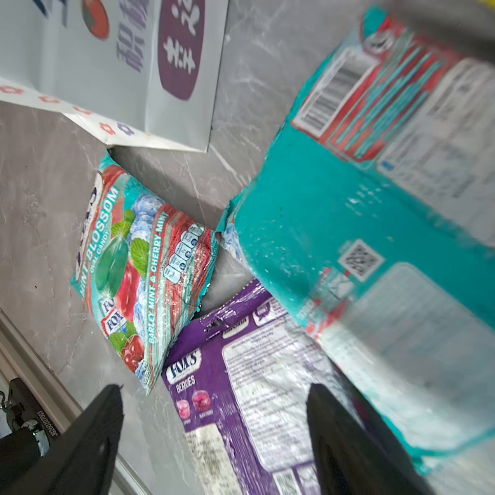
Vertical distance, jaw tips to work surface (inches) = 3
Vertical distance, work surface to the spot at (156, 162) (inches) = 0
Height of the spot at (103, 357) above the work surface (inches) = 0
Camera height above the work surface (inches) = 6
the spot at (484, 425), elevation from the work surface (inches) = 1
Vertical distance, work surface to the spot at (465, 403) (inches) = 1
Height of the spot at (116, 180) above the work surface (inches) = 1
